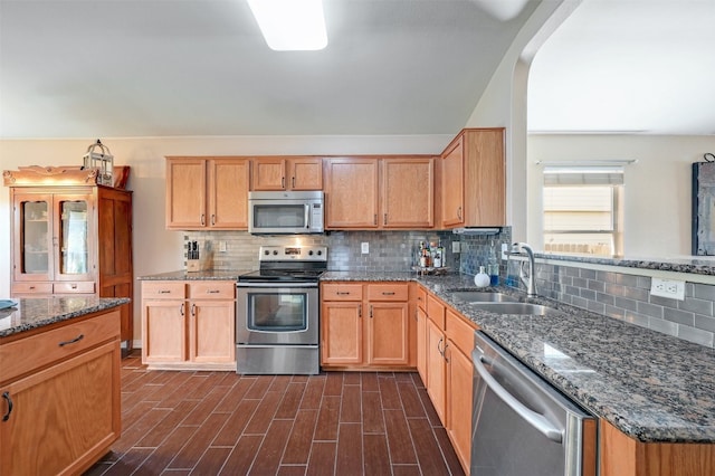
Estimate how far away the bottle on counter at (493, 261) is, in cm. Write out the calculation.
Edge pixels: (490, 244), (496, 286)
True size ~ 33.7 cm
Size in pixels = sqrt((496 - 490)**2 + (286 - 244)**2) = 42 px
Focal length ~ 300 px
Depth = focal length * true size / size in pixels = 300 * 33.7 / 42 = 240.7 cm
